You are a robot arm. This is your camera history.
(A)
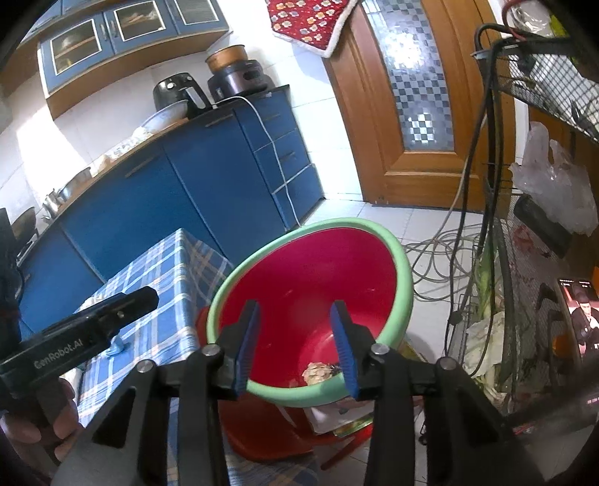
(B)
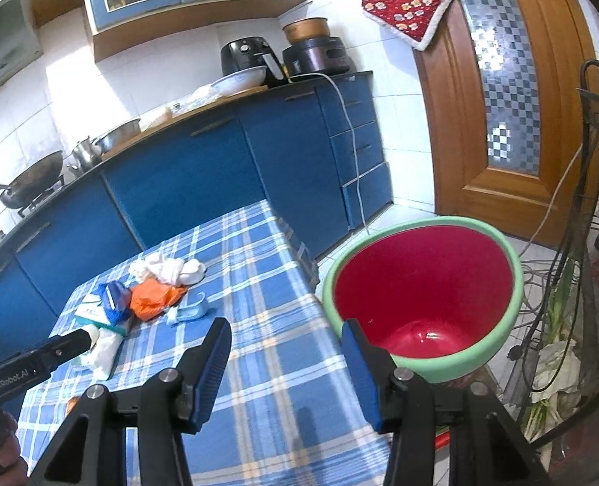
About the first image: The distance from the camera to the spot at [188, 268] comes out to 13.9 in.
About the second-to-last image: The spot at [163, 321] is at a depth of 10.0 in.
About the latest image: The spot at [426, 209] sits 53.2 in from the camera.
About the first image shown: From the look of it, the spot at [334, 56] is 29.9 in from the camera.
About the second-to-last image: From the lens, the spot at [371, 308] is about 15.3 in away.
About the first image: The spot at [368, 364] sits 2.9 in from the camera.
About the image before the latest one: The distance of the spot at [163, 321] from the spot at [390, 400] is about 11.4 in.
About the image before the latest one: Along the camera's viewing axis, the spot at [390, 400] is 2.1 in out.
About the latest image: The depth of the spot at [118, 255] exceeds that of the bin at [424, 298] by 9.0 in.
